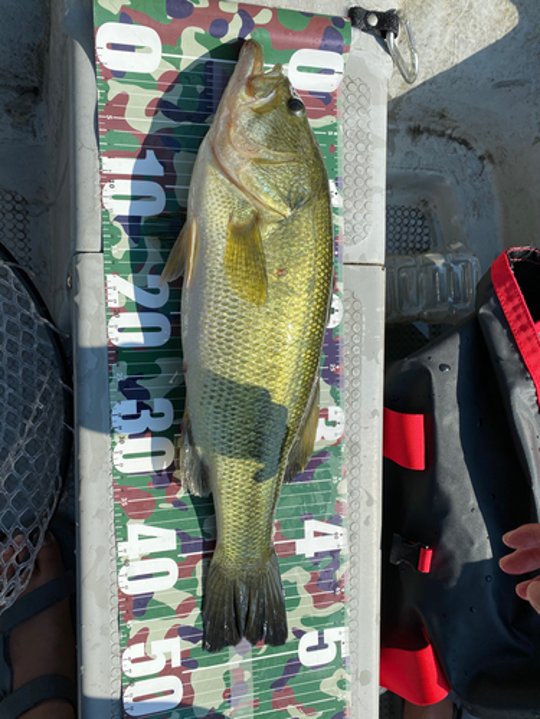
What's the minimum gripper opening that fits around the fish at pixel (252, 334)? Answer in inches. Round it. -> It's about 4 in across.
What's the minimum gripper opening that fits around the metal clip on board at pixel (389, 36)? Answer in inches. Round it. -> It's about 1 in across.
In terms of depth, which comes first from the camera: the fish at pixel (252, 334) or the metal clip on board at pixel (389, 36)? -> The closer one is the fish.
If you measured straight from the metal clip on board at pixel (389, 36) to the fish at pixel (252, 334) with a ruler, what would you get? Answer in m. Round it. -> Roughly 0.29 m.
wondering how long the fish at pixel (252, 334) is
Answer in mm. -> Estimated 443 mm.
